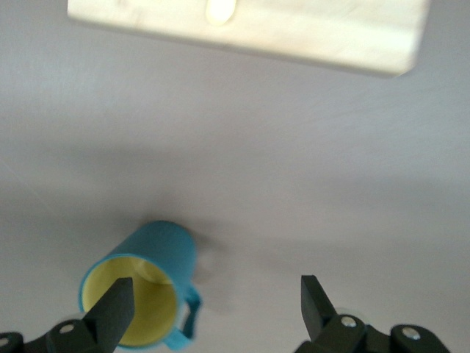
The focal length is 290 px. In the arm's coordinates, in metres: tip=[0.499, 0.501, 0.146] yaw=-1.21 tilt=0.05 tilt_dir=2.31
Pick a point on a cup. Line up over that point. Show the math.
Cup: at (143, 290)
Spot straight below the gripper: (231, 216)
Gap right in the picture ~ -0.087 m
Gap up in the picture ~ -0.068 m
Picture right, in the arm's axes = (cos(yaw), sin(yaw)) = (cos(-1.21), sin(-1.21)) = (0.353, -0.936)
Picture up, in the arm's axes = (-sin(yaw), cos(yaw)) = (0.936, 0.353)
Move = gap right * picture right + gap up * picture up = -0.087 * (0.353, -0.936) + (-0.068) * (0.936, 0.353) = (-0.094, 0.057) m
Goal = tip + move = (0.499, 0.501) + (-0.094, 0.057) = (0.405, 0.558) m
Distance to move = sqrt((-0.094)**2 + 0.057**2) = 0.110 m
Lined up before moving (within 0.02 m)? 0.110 >= 0.02, so no
